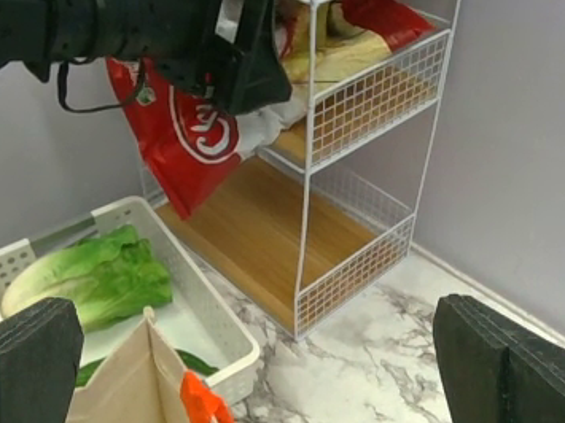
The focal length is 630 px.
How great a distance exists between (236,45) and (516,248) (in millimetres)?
426

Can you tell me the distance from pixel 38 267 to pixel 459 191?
480mm

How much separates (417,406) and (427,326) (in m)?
0.109

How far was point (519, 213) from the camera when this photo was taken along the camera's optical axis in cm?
67.6

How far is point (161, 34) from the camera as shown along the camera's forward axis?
0.416 m

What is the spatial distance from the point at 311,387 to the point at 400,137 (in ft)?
0.992

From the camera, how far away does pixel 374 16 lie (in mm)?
554

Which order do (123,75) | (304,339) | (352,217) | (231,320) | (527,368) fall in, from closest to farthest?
(527,368) < (123,75) < (231,320) < (304,339) < (352,217)

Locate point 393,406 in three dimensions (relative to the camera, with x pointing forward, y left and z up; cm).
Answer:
(65.6, -11.8, -20.7)

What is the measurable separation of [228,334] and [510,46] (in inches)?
15.79

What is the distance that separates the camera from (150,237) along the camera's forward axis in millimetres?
767

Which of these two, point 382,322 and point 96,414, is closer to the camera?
point 96,414

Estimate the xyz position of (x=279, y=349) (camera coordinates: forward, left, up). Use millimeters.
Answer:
(712, 4, -158)

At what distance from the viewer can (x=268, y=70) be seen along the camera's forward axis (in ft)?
1.551

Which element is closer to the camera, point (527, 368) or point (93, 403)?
point (527, 368)

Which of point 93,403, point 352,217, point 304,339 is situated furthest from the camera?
point 352,217

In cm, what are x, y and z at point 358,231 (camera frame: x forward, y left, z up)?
(83.8, -10.2, -2.7)

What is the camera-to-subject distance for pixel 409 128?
0.714 meters

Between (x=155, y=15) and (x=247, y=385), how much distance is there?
38.7 cm

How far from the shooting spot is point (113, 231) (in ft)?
2.397

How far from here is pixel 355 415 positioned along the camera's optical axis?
2.126 ft

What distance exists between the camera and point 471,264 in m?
0.773

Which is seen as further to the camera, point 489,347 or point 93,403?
point 93,403
